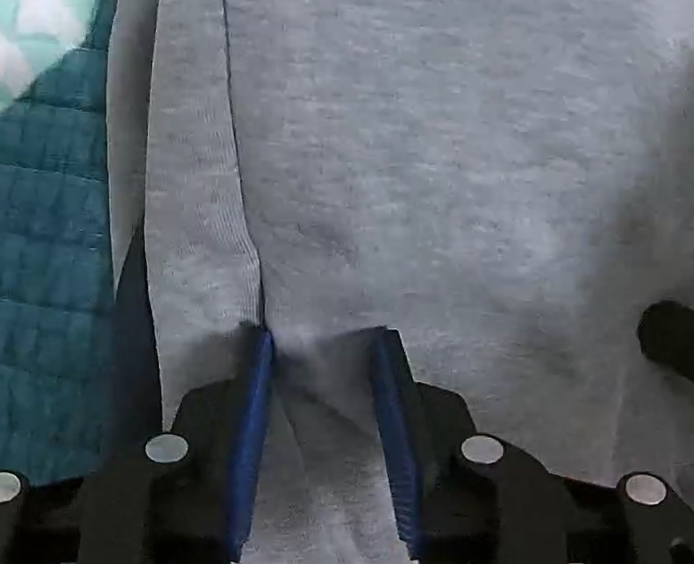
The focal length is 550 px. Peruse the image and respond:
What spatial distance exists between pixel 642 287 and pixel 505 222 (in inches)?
2.40

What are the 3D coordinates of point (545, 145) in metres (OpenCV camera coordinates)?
(0.056, -0.037, 0.143)

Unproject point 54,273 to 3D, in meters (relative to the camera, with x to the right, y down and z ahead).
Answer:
(-0.073, 0.000, 0.124)

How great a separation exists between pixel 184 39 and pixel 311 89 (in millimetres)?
32

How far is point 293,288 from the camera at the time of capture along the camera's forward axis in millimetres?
131

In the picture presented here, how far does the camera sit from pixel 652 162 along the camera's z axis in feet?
0.507

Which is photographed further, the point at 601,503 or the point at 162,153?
the point at 162,153

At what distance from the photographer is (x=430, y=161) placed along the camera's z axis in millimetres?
133

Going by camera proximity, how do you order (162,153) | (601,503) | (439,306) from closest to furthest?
1. (601,503)
2. (162,153)
3. (439,306)

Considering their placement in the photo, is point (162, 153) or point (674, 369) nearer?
point (162, 153)

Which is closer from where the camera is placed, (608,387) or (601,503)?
(601,503)

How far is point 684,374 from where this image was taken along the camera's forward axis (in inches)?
5.55

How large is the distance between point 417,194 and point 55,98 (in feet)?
0.321

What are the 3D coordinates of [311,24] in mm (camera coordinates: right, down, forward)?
(-8, -60, 119)

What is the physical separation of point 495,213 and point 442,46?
46mm

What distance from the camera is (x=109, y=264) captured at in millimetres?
128

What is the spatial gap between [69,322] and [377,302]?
0.256 feet

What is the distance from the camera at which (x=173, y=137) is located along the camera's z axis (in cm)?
11.3

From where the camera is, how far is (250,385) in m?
0.111

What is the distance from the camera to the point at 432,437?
0.100 m

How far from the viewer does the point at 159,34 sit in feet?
0.360

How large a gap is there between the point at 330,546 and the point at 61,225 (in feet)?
0.379

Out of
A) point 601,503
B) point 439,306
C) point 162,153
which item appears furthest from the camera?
point 439,306
